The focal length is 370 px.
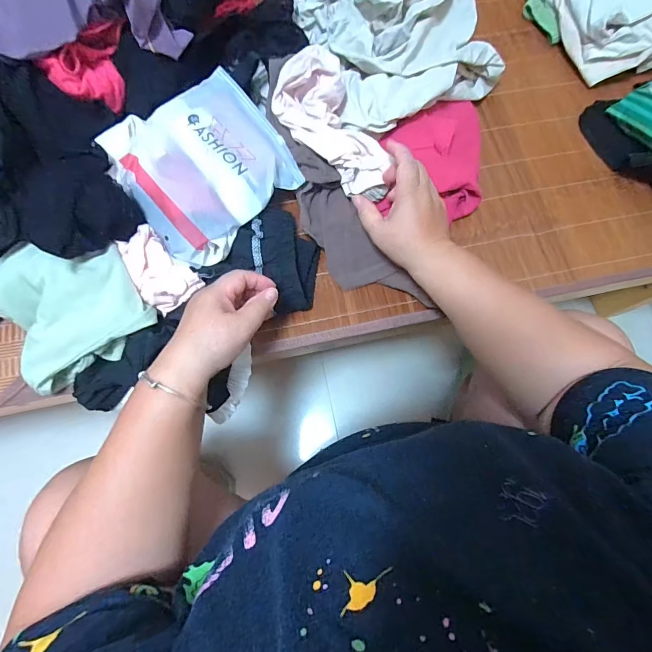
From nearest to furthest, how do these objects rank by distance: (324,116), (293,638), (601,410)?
(293,638) < (601,410) < (324,116)

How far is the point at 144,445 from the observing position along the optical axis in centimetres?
31.1

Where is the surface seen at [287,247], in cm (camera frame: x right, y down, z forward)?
(-4.4, -9.4, 43.9)

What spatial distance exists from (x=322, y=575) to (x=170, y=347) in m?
0.21

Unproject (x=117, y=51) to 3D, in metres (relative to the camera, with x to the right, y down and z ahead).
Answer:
(-0.263, -0.350, 0.468)

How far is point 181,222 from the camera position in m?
0.42

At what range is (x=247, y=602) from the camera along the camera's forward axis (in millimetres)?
220

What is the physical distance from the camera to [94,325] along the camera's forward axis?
0.41 m

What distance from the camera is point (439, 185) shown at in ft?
1.45

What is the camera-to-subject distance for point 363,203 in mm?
401

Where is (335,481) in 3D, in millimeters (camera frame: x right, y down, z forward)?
(8, 110, 274)

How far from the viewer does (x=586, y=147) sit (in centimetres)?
50.8

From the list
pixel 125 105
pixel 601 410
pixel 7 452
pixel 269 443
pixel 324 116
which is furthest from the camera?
pixel 7 452

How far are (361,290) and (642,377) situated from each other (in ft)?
0.93

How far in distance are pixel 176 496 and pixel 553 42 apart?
82.2 centimetres

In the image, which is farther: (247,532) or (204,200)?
(204,200)

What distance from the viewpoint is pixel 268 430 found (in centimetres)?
83.8

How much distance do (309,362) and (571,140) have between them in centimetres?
63.1

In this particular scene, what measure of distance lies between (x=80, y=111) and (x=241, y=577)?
1.723ft

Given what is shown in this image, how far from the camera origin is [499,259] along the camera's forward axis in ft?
1.52

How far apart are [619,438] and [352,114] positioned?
42.8cm

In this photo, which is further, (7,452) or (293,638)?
(7,452)

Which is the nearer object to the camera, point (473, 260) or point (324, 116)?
point (473, 260)
